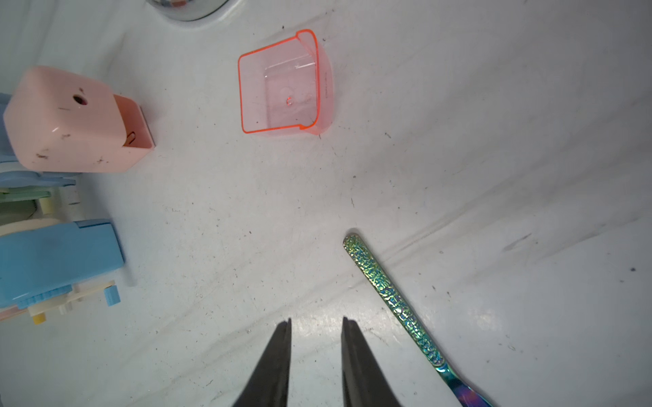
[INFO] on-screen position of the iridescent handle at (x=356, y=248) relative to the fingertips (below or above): above
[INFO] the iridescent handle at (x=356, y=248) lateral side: right
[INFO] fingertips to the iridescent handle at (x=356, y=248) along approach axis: 0.07 metres
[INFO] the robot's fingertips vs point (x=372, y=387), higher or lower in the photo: higher
